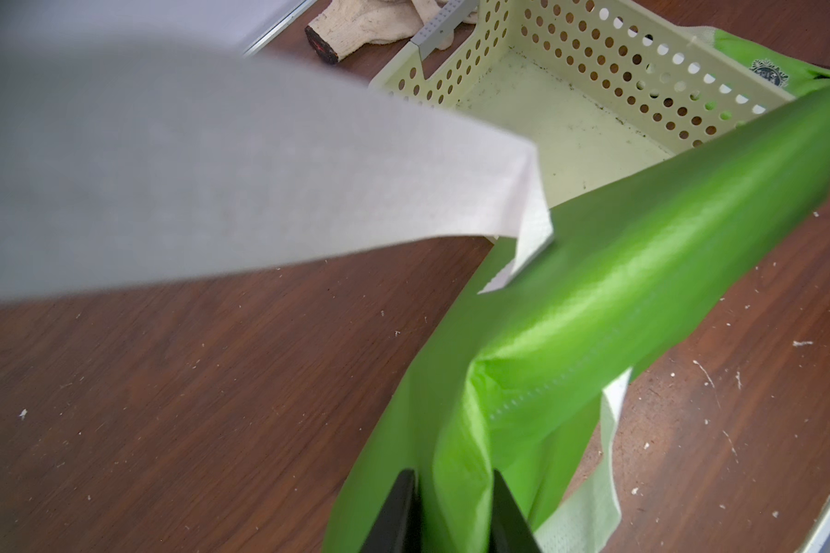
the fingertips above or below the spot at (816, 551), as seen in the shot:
Above
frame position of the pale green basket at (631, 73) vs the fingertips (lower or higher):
Higher
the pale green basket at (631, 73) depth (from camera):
29.3 centimeters
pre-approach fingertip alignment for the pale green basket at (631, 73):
Right: 18.0 centimeters; up: 13.4 centimeters
